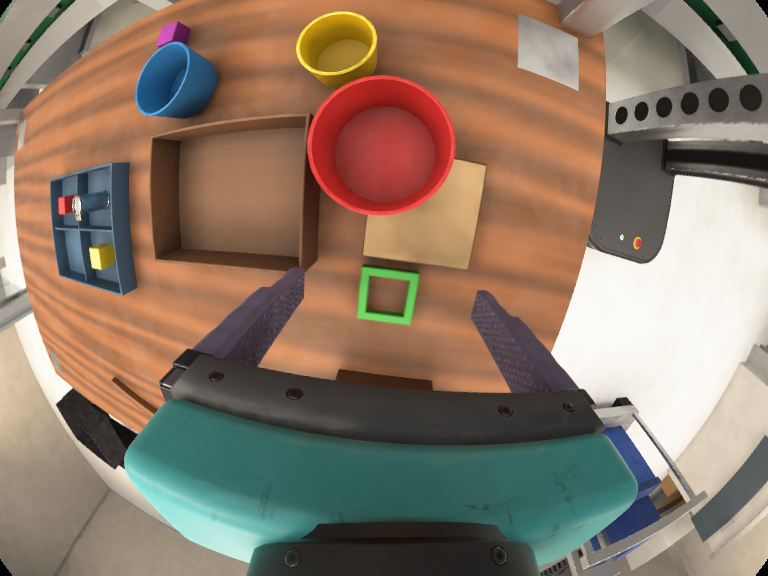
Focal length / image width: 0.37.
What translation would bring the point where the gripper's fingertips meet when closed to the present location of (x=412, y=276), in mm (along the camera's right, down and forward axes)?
(19, -14, 30)

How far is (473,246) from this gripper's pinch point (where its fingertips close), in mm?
88

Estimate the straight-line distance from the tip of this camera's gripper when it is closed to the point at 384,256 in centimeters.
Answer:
3.7

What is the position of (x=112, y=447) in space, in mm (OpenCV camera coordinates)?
(-2325, 1366, 1335)

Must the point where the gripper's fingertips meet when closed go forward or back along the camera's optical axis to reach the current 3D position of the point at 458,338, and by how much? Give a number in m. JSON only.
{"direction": "forward", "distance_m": 0.060}

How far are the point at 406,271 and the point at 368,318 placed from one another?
55mm

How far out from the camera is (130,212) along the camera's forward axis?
9.30 inches

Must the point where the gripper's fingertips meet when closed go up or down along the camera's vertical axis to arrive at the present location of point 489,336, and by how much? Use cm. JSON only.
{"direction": "down", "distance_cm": 2.7}

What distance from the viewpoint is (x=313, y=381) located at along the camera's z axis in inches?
2.94

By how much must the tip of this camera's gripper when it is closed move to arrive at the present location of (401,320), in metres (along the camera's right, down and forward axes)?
(0.011, 0.025, 0.045)

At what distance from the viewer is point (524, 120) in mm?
194

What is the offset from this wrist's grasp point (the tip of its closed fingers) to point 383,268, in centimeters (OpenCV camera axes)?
(-0.5, -2.1, 3.0)

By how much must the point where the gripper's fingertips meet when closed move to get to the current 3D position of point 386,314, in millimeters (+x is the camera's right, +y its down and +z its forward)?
(-2, 19, 45)

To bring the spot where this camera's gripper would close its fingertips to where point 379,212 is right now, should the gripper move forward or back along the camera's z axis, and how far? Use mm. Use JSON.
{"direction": "back", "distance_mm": 48}

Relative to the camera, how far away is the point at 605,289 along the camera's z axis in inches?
43.52

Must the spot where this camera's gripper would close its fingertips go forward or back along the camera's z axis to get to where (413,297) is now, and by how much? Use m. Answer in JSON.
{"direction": "forward", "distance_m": 0.036}

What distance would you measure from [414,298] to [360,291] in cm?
4.7

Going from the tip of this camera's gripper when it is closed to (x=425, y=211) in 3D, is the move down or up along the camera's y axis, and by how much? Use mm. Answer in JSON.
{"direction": "up", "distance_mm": 64}

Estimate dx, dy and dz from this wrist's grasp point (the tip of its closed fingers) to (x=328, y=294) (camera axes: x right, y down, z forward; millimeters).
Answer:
(-56, 2, 50)

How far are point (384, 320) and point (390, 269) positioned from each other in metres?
0.05
